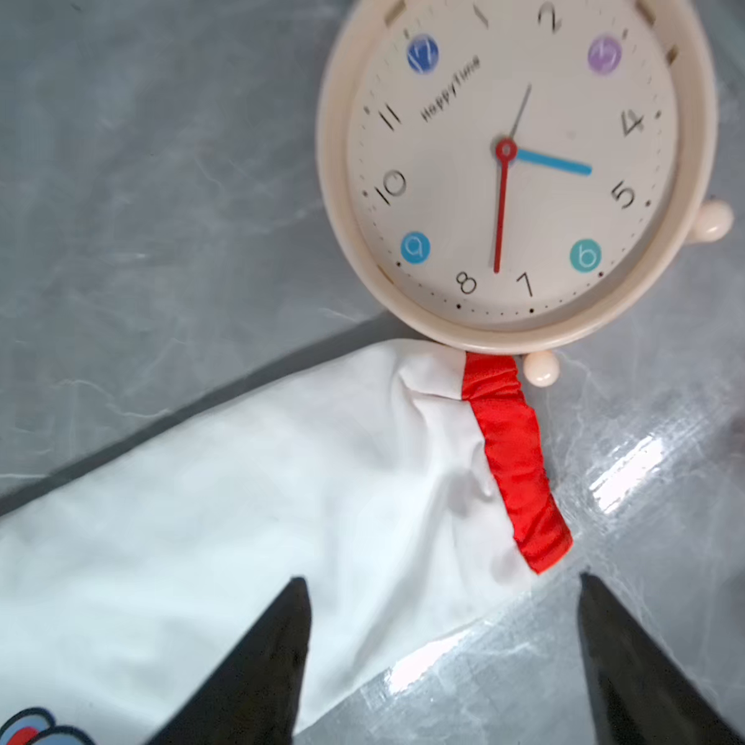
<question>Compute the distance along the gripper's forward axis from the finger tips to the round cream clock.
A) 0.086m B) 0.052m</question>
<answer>A) 0.086m</answer>
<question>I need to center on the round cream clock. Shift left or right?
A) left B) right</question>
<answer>B) right</answer>
